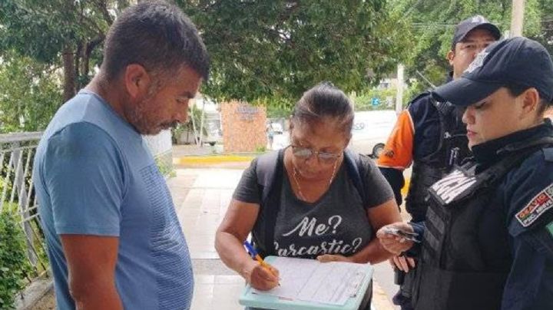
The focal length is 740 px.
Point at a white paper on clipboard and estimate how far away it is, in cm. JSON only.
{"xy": [316, 280], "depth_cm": 189.3}
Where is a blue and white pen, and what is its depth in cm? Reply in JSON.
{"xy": [257, 257], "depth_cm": 200.7}
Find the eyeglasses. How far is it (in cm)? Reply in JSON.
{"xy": [319, 153], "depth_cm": 202.7}
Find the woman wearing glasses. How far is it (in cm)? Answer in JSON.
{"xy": [309, 196], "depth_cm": 205.8}
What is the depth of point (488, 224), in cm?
169.0
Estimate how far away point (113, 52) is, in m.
1.633
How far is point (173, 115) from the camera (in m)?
1.726
